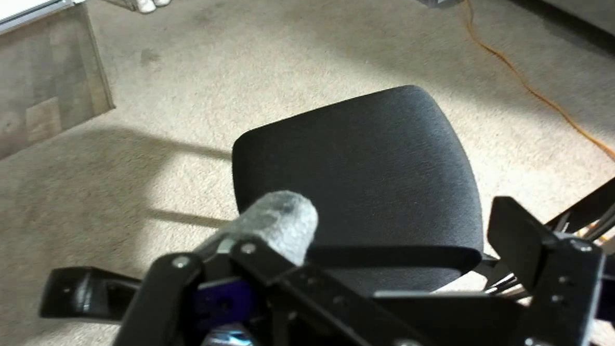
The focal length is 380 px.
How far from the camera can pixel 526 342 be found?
0.07 metres

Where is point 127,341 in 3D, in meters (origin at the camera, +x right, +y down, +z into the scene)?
(-0.037, 0.035, 0.081)

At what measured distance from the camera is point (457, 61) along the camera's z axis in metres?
1.55

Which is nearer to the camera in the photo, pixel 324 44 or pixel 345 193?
pixel 345 193

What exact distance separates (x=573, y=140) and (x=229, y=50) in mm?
1499

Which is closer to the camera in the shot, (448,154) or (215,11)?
(448,154)

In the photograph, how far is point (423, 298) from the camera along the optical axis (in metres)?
0.10

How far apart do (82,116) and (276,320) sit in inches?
77.18

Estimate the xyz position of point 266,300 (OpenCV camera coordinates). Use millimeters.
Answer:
(-11, 33, 100)

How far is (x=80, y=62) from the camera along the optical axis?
205.3 cm

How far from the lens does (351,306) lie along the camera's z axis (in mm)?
83

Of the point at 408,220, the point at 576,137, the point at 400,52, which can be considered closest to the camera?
the point at 408,220

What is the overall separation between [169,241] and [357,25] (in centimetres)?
129.7

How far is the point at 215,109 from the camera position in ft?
5.31

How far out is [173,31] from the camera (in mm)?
2093

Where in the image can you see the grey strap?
[287,219]

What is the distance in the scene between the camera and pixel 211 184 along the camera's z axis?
4.447 ft

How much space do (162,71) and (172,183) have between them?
0.73 m
